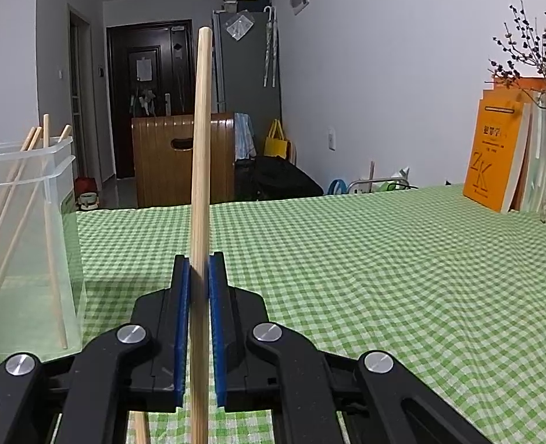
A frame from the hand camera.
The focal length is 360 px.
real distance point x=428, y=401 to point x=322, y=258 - 0.40 metres
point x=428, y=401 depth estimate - 0.07 metres
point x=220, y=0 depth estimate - 4.15 metres
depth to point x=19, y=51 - 2.01 metres
